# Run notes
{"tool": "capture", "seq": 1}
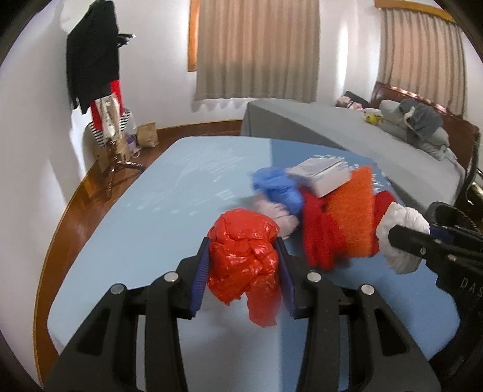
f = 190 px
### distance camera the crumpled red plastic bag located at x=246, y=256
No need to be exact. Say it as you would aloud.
ten centimetres

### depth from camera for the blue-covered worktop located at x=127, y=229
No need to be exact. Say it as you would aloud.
twenty-three centimetres

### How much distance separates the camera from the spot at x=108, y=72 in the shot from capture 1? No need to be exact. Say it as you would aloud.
sixty-four centimetres

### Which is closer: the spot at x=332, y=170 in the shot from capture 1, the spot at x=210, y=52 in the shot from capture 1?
the spot at x=332, y=170 in the shot from capture 1

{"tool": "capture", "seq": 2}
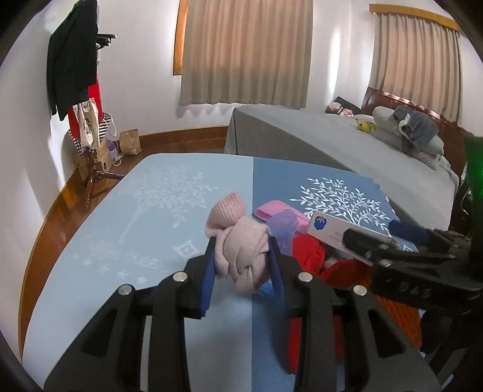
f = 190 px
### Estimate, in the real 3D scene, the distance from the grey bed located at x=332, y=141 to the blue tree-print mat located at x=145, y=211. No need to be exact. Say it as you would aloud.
eighty-nine centimetres

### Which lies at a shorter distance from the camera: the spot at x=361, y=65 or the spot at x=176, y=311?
the spot at x=176, y=311

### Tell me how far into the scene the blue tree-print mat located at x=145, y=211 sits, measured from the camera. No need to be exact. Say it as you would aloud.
twenty-six centimetres

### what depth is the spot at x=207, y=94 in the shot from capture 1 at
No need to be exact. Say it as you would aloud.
one hundred eighty centimetres

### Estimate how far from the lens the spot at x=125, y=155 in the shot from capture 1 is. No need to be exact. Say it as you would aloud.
one hundred fifty-two centimetres

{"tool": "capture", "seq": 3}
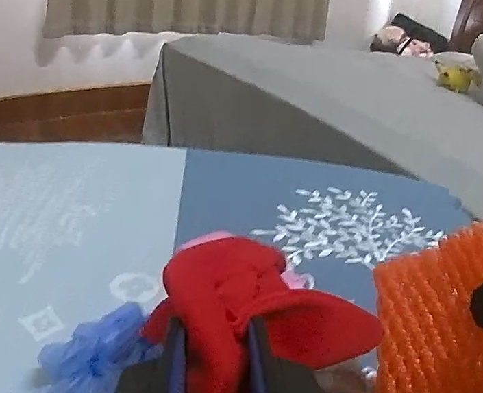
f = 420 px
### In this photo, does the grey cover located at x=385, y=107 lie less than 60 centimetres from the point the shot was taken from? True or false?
false

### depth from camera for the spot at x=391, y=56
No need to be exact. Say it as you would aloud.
two hundred sixteen centimetres

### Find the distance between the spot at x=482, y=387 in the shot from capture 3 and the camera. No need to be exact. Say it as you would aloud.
thirteen centimetres

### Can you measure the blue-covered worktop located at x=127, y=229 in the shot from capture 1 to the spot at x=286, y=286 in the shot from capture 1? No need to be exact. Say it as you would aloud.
twenty-four centimetres

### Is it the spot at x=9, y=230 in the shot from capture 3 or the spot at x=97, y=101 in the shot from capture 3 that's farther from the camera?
the spot at x=97, y=101 in the shot from capture 3

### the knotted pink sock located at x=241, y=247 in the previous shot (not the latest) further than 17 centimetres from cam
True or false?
false

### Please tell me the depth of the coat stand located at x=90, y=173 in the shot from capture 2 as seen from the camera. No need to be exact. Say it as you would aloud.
one hundred one centimetres

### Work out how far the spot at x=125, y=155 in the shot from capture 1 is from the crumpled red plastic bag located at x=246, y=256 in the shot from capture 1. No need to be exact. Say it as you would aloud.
one hundred eighty-nine centimetres

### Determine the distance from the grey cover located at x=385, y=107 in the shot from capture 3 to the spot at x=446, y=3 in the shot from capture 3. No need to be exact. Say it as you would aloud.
two hundred thirty-three centimetres

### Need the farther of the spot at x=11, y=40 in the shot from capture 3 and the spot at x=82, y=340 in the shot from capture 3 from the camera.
the spot at x=11, y=40 in the shot from capture 3

